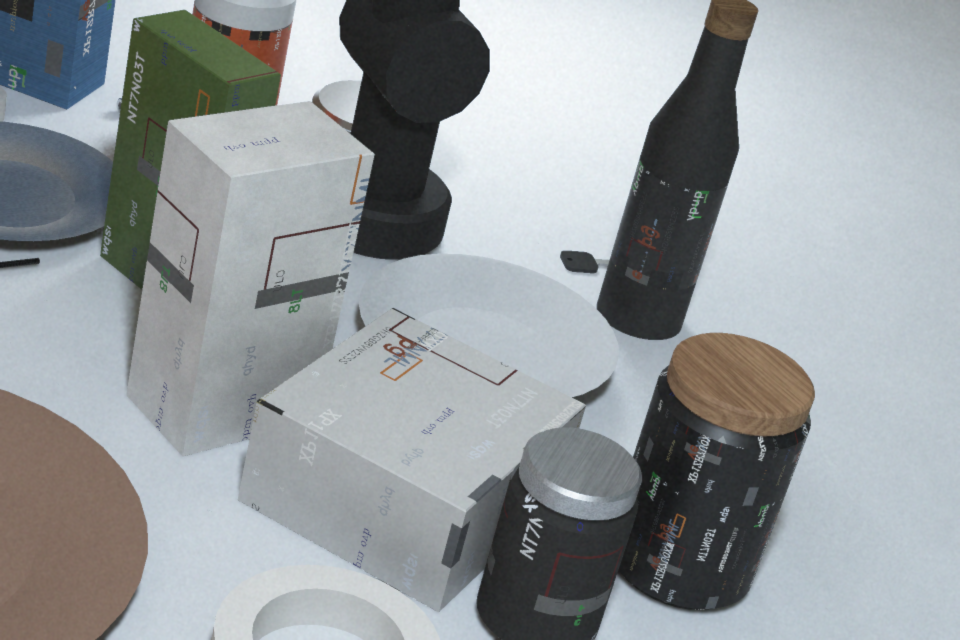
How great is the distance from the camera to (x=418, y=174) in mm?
1327

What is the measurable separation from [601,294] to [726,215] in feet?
0.687

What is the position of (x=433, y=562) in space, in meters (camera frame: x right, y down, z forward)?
(-0.024, 0.125, 1.023)

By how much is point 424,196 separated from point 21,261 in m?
0.279

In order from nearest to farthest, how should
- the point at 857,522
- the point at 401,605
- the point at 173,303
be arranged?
the point at 401,605, the point at 173,303, the point at 857,522

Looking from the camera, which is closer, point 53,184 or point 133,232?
point 133,232

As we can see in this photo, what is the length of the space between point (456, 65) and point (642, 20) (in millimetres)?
562

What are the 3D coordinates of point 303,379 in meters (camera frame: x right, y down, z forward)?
(-0.095, 0.032, 1.067)

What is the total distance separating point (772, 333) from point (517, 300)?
0.616 ft

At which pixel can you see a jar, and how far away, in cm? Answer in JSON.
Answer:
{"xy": [715, 468], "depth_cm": 102.7}

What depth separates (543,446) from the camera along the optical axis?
0.995 m

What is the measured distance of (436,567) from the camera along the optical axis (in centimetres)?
102.3

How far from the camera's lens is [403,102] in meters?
1.270

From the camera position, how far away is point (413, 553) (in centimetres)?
102.7

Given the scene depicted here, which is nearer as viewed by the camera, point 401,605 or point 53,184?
point 401,605

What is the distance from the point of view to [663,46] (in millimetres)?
1757

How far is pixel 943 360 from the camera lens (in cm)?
138.4

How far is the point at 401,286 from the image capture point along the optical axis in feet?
4.189
